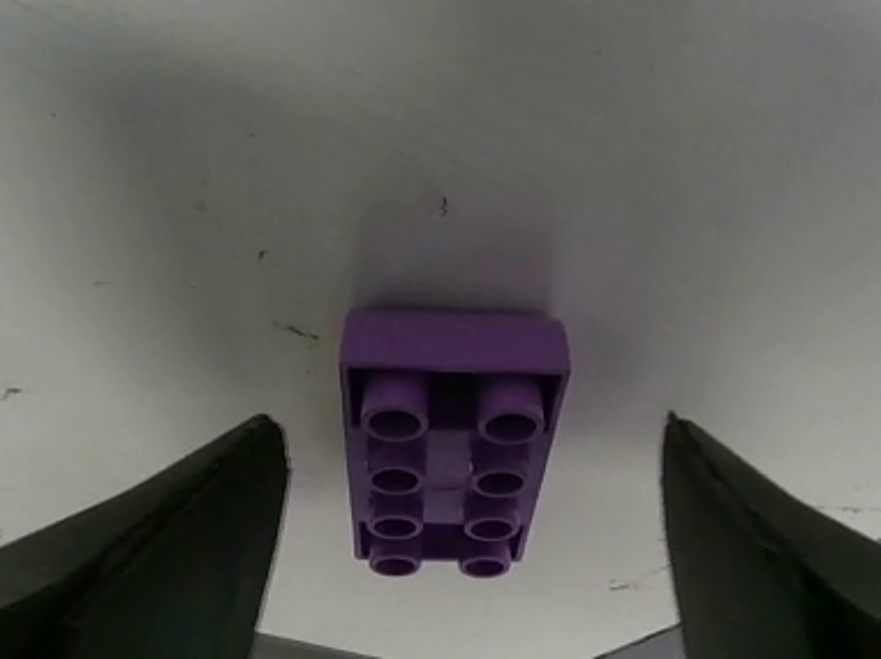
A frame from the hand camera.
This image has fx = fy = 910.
The purple lego lies roughly 0.020 m from the fingertips.
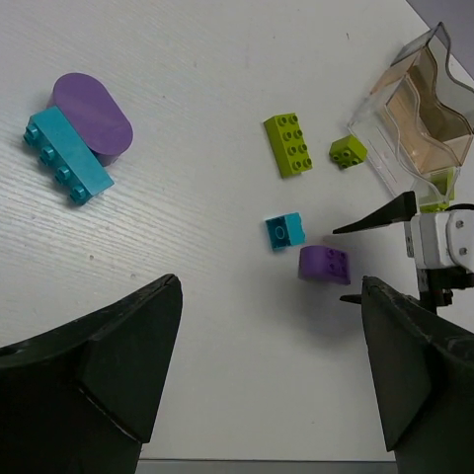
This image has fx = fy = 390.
The lime green brick at (283, 130) lies roughly 0.291 m from the fingertips.
